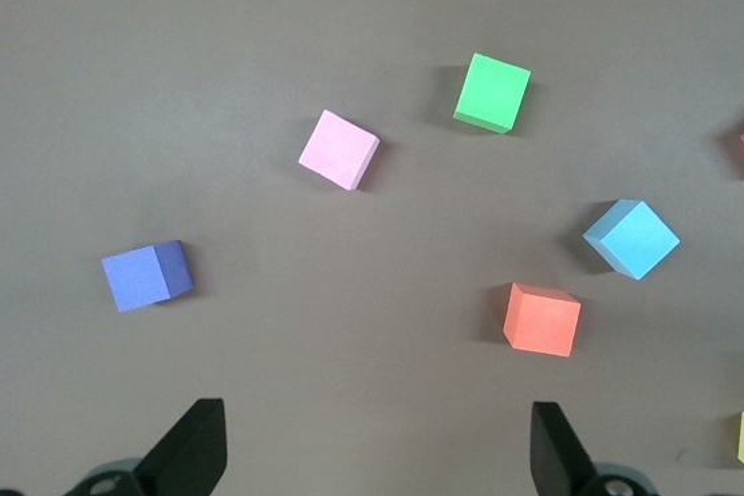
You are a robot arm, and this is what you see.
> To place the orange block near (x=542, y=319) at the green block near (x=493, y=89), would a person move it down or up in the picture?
up
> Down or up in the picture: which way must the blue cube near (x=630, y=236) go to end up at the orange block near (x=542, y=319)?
down
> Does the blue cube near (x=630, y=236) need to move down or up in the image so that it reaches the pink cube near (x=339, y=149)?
up
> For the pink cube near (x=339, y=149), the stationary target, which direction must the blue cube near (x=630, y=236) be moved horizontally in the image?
left
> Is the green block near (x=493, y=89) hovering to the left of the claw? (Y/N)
N
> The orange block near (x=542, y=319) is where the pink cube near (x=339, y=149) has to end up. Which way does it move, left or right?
right
